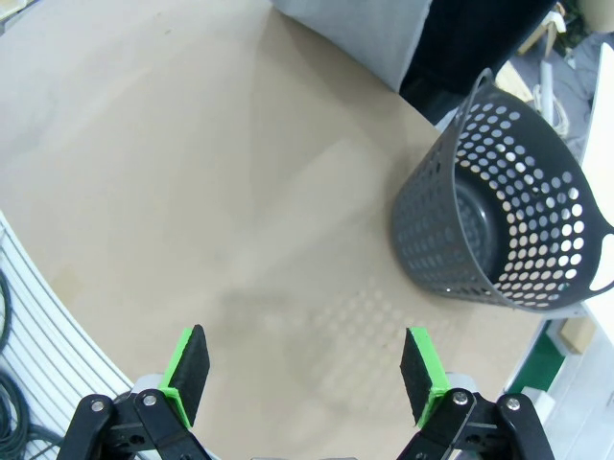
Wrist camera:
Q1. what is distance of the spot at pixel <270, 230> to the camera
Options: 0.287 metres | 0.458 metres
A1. 0.458 metres

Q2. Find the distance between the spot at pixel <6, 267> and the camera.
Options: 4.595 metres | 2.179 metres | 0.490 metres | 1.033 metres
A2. 0.490 metres

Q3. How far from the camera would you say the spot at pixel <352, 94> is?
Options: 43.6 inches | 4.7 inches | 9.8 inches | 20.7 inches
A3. 20.7 inches

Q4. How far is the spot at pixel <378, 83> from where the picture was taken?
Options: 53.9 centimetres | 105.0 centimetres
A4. 53.9 centimetres

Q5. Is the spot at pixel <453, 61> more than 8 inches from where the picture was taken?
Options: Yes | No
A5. Yes

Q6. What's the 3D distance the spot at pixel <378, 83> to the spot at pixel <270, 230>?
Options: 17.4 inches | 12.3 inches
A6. 12.3 inches

